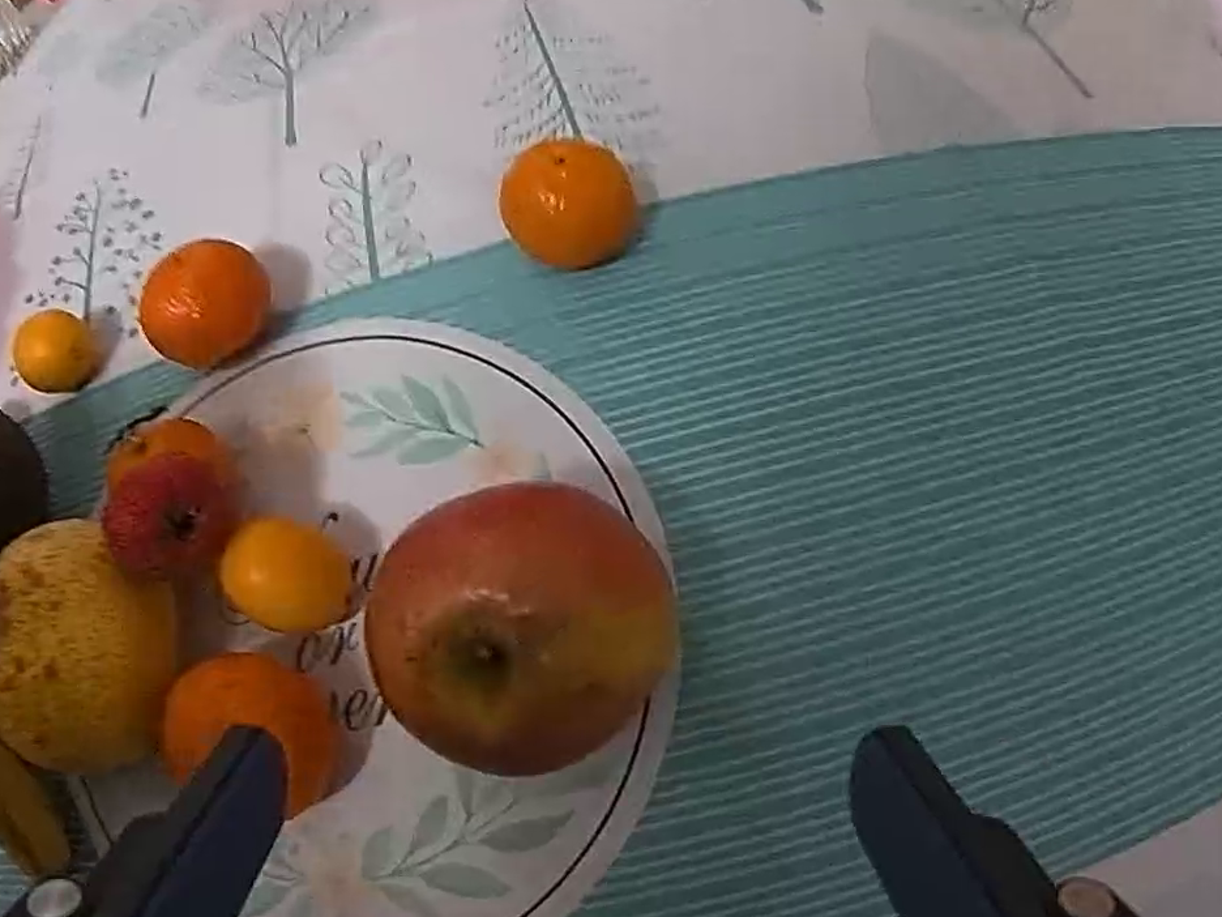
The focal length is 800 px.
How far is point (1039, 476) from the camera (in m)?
0.20
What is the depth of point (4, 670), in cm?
16.9
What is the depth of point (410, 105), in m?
0.29
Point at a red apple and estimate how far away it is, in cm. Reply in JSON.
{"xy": [517, 619], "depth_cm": 15.6}
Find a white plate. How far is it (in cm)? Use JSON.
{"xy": [431, 873], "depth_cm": 19.3}
